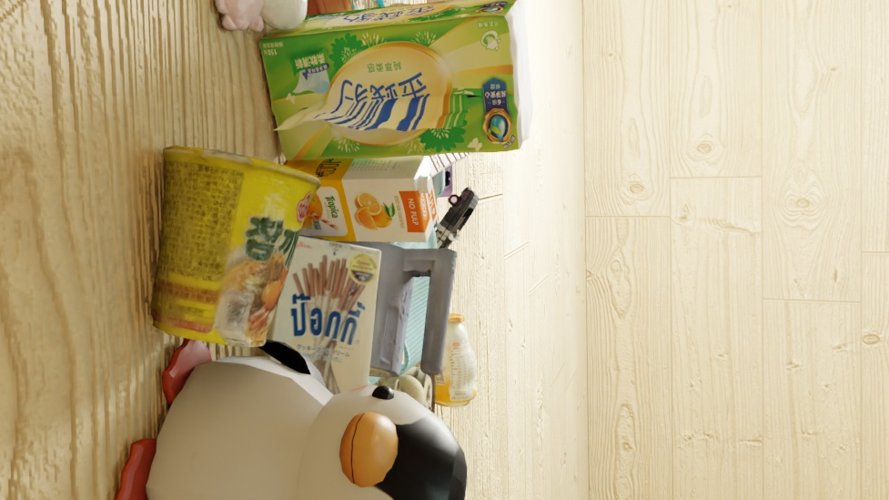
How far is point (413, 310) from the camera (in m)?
0.834
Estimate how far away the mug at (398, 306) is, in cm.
70.9
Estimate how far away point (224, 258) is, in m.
0.454
